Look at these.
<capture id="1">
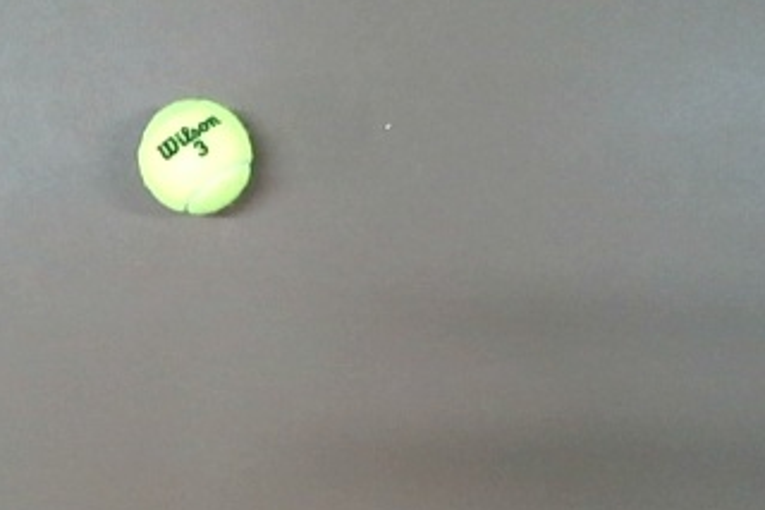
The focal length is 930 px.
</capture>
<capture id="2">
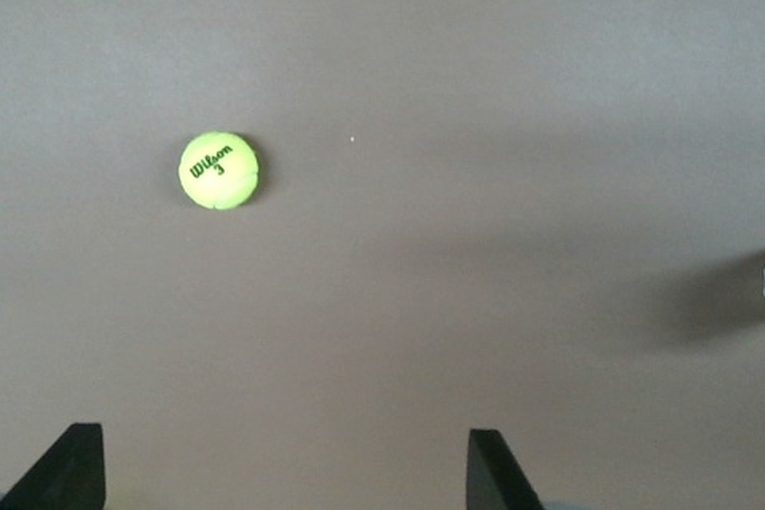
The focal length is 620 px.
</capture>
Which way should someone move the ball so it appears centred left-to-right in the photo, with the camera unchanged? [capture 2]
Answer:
right
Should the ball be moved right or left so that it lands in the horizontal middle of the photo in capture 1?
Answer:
right
